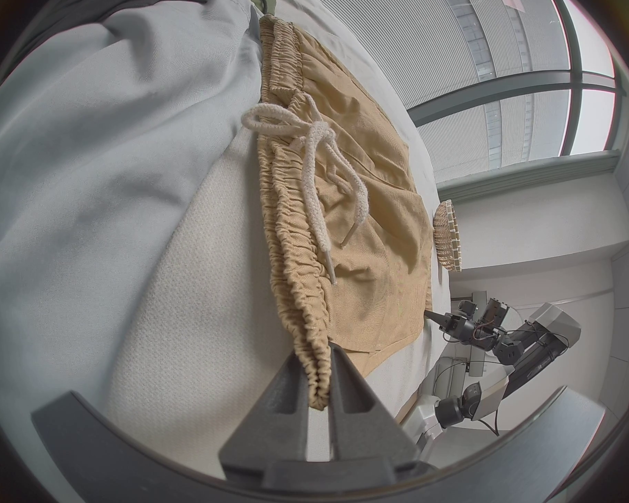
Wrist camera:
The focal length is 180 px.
Q1. Depth difference? the spot at [468, 240] vs. the spot at [227, 317]. Round it. Tell me briefly.
A1. It's 144 centimeters farther away.

Q2. Which has the larger depth value, the spot at [258, 370] or the spot at [214, 394]? Tell me briefly.
A2. It would be the spot at [258, 370].

Q3. Measure the spot at [468, 240] to the spot at [351, 378], straight line. Round it. Tell me briefly.
A3. Close to 219 centimeters.

Q4. How far is the spot at [446, 220] from me, looking through this camera? Round it. Tell me briefly.
A4. 50 centimeters, roughly.

Q5. Give me the range from the camera to the spot at [433, 392]. Round it. Tell me briefly.
A5. That's 160 centimeters.

Q6. Measure the straight-line distance from the spot at [214, 394] to the spot at [227, 317]. Round it. Tell me briefly.
A6. About 4 centimeters, straight-line.

